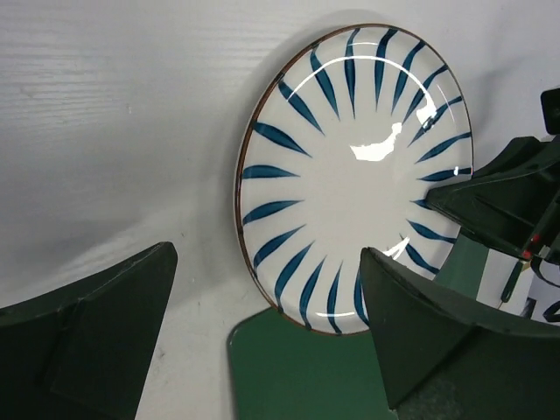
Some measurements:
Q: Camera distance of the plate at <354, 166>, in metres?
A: 0.233 m
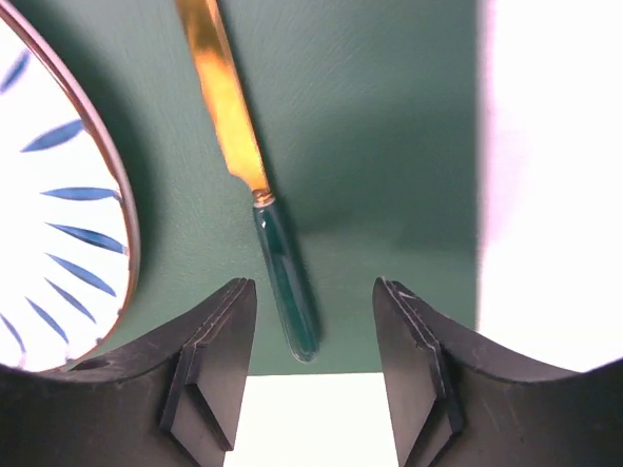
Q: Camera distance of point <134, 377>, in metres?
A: 0.060 m
